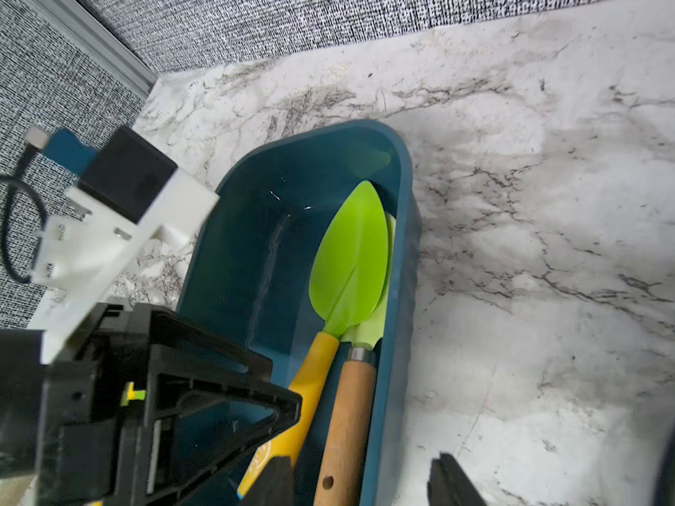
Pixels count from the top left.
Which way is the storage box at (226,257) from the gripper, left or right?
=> left
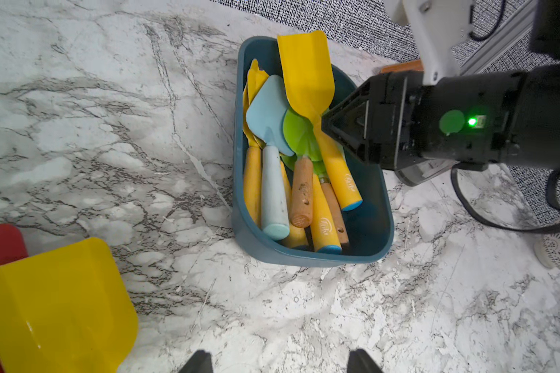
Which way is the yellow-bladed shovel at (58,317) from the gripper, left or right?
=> left
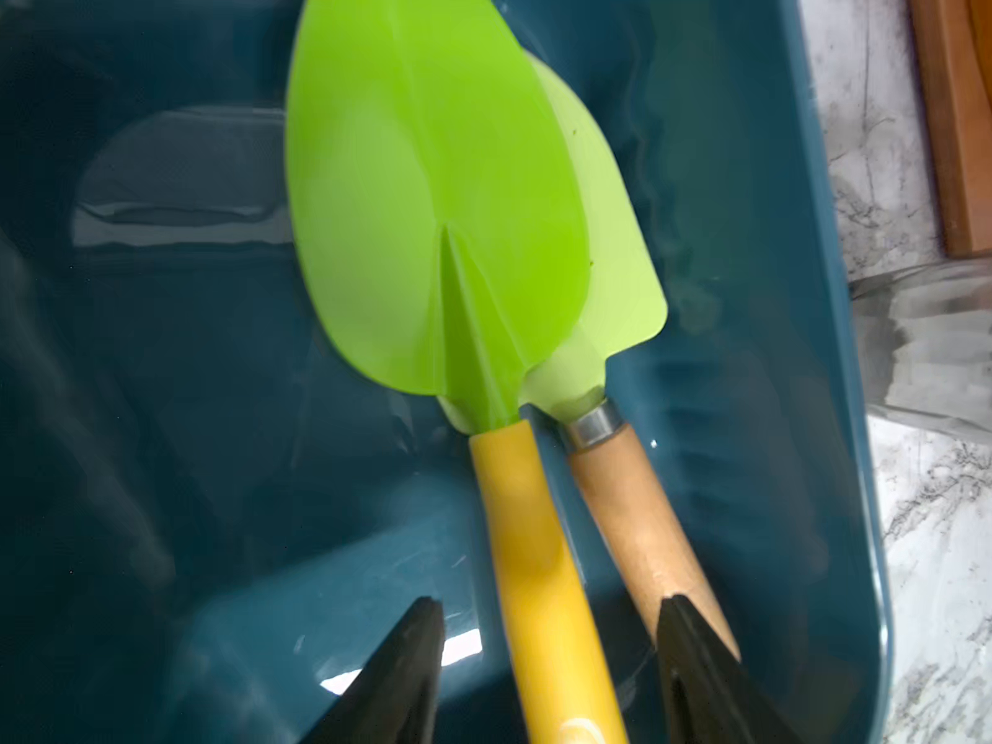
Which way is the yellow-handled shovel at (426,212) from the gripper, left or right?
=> left
